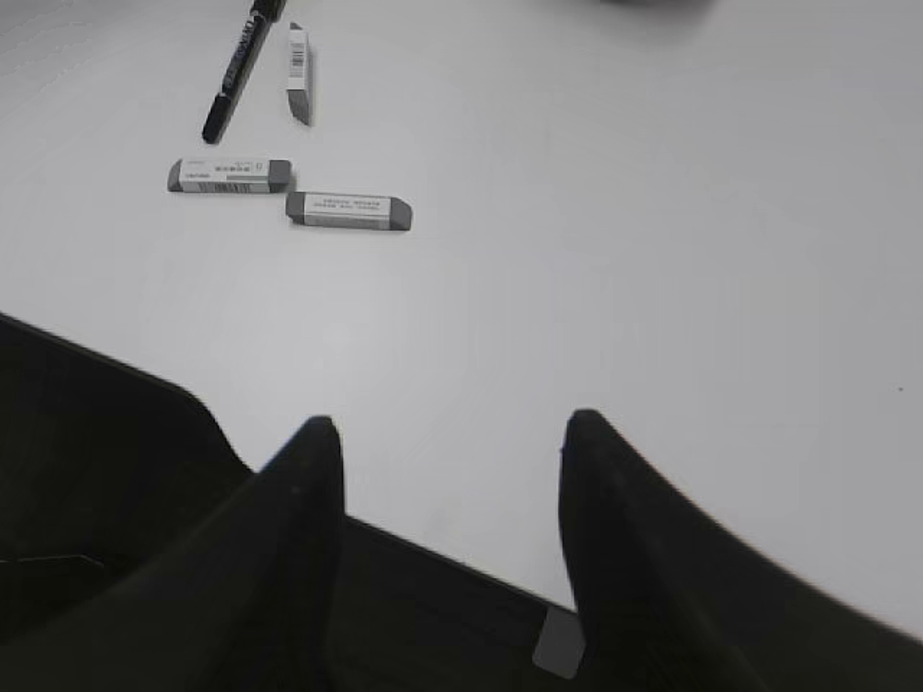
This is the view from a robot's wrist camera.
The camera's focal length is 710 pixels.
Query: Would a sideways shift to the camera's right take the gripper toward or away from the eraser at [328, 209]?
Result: away from
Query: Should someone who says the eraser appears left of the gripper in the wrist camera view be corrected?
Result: no
